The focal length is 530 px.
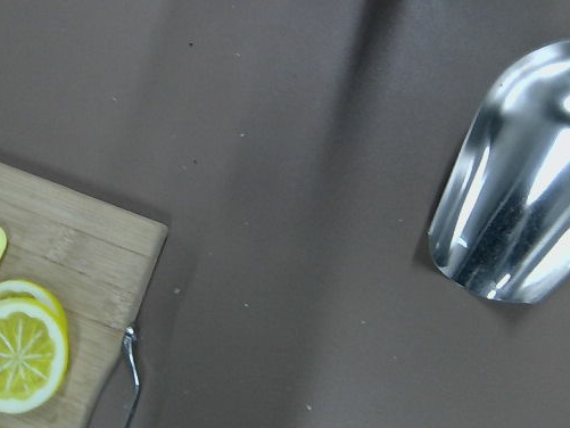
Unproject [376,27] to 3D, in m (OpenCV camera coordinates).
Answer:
(0.057, -0.117, 0.328)

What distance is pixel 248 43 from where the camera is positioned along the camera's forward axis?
331mm

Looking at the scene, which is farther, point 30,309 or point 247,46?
point 247,46

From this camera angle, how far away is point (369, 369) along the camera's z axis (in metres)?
0.314

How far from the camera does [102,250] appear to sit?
30.8 centimetres

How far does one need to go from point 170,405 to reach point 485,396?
18.4 cm

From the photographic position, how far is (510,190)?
0.293 meters

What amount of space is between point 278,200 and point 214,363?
0.105m

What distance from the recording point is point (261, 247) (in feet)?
1.056

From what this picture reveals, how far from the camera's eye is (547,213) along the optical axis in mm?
289

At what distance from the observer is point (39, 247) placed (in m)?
0.309

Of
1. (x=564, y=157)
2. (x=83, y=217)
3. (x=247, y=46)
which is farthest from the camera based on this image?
(x=247, y=46)

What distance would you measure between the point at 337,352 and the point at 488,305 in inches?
3.64

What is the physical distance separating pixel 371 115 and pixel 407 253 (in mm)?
87

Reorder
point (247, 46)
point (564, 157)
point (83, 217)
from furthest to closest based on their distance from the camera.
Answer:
point (247, 46) → point (83, 217) → point (564, 157)

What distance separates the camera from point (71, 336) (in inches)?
11.94

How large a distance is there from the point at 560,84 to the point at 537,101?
0.046ft

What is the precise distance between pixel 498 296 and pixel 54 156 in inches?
11.03

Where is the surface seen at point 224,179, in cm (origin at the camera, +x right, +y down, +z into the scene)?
(-3.8, -2.2, 32.6)

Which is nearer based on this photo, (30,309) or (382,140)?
(30,309)

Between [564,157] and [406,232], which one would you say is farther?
[406,232]

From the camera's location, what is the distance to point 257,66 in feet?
1.082

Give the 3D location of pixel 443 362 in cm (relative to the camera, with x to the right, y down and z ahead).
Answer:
(9.2, 8.6, 31.3)
